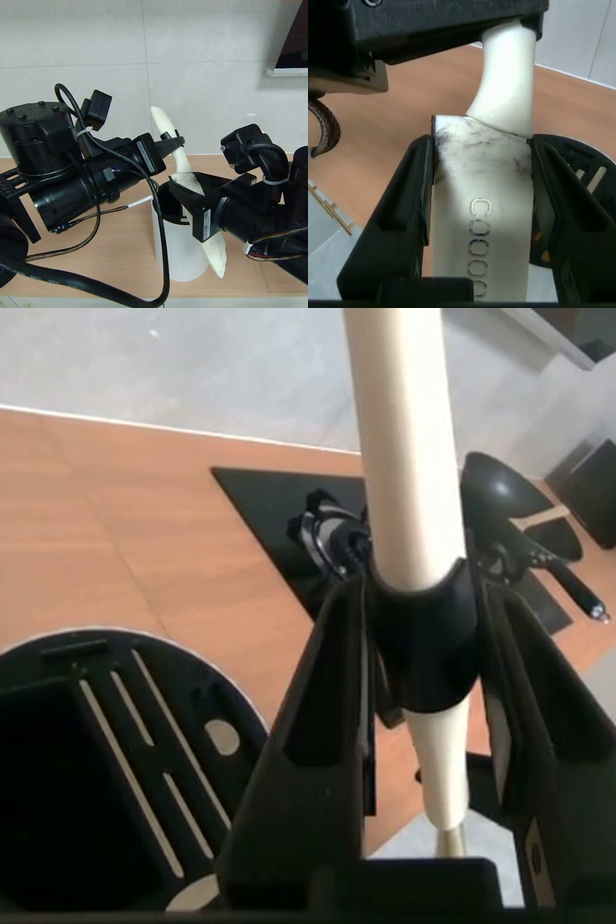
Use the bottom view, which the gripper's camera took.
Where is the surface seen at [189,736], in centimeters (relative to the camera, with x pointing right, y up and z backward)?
(-5.2, -5.4, -25.6)

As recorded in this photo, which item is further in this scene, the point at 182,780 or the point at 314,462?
the point at 314,462

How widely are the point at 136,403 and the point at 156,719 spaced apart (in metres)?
0.608

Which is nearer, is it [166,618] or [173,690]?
[173,690]

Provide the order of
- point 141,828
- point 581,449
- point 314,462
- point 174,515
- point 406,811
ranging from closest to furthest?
1. point 141,828
2. point 406,811
3. point 174,515
4. point 314,462
5. point 581,449

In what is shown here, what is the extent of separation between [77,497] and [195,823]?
46.6 centimetres

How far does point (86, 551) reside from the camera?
566 mm

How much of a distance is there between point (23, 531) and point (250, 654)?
0.238 metres

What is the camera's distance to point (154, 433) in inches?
30.03

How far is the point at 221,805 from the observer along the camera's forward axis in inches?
9.54

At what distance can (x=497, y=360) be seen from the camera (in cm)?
109.3

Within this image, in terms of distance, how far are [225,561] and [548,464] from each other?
1360mm

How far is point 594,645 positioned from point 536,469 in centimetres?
75.5

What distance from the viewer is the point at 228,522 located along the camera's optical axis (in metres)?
0.728

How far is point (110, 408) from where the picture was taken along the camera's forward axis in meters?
0.728

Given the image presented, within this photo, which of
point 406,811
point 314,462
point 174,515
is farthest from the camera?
point 314,462

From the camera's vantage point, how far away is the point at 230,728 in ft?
0.885

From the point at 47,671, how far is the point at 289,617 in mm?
447

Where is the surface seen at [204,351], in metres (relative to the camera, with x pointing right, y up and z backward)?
(-0.133, 0.346, -0.748)

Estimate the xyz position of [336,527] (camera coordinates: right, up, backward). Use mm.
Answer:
(42, 125, -792)

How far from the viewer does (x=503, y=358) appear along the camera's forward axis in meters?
1.099

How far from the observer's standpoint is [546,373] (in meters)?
1.218

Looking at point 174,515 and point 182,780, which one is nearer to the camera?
point 182,780
